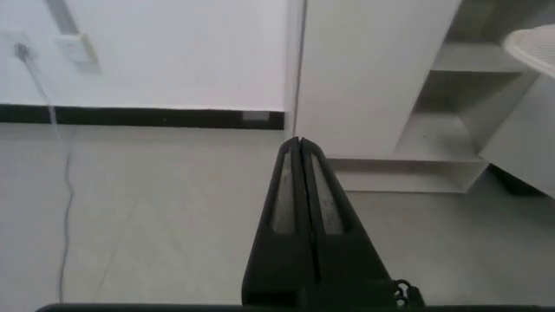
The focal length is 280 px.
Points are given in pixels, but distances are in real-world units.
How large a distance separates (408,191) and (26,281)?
3.086 feet

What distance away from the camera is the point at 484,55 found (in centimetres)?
59.1

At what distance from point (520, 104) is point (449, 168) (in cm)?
27.4

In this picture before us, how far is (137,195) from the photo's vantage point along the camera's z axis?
0.74 meters

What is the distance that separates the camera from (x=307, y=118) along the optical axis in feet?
1.91

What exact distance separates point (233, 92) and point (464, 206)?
2.366ft

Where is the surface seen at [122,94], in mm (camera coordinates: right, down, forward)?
(-449, -190, 829)

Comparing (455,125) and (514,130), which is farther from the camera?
(455,125)

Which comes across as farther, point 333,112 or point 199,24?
point 199,24

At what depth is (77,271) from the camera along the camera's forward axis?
612 mm

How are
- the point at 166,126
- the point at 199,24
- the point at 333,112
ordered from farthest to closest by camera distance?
the point at 166,126, the point at 199,24, the point at 333,112

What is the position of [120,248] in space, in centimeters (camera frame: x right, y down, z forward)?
(-35.8, 20.9, 64.7)

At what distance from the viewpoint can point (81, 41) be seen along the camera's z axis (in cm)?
70.2

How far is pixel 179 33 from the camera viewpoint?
0.71 meters

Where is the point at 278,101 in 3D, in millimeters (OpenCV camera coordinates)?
(12, -171, 855)

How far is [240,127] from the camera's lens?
2.979 feet

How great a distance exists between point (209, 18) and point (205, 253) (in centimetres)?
56.5

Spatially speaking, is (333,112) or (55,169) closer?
(333,112)

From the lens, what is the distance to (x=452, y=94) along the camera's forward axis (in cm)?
78.2

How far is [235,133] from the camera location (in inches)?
34.83

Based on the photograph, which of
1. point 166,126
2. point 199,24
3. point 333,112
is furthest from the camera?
point 166,126

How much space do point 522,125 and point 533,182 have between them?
0.477 ft

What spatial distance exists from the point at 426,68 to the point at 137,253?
71.4cm
